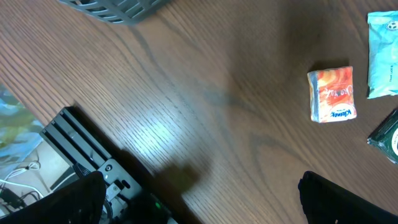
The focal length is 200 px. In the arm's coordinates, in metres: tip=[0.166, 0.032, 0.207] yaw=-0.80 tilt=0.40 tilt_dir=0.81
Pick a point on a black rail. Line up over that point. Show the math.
Black rail: pixel (94, 156)
Spot straight below the gripper: (201, 126)
Error right in the image: about -0.164 m
Error up in the image: about -0.047 m
Image right, in the arm's axes = (cos(yaw), sin(yaw)) = (cos(-0.80), sin(-0.80)) = (0.697, -0.717)
Image up, in the arm's axes = (-sin(yaw), cos(yaw)) = (0.717, 0.697)
Move = error right * image right + error up * image up = -0.164 * (0.697, -0.717) + (-0.047) * (0.717, 0.697) = (-0.148, 0.085) m
Target = tip + move = (0.166, 0.032) + (-0.148, 0.085) = (0.018, 0.117) m
Distance to move = sqrt((-0.148)^2 + 0.085^2) = 0.171 m
Lined up to begin with (within 0.02 m)? 0.171 >= 0.02, so no
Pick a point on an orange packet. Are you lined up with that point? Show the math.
Orange packet: pixel (333, 93)
Spot straight below the gripper: (201, 126)
Error right in the image: about 0.177 m
Error up in the image: about 0.053 m
Image right, in the arm's axes = (cos(yaw), sin(yaw)) = (cos(-0.80), sin(-0.80)) = (0.697, -0.717)
Image up, in the arm's axes = (-sin(yaw), cos(yaw)) = (0.717, 0.697)
Move = error right * image right + error up * image up = 0.177 * (0.697, -0.717) + 0.053 * (0.717, 0.697) = (0.161, -0.090) m
Target = tip + move = (0.166, 0.032) + (0.161, -0.090) = (0.327, -0.058) m
Distance to move = sqrt(0.161^2 + (-0.090)^2) = 0.184 m
Lined up (within 0.02 m)? 0.184 >= 0.02, so no
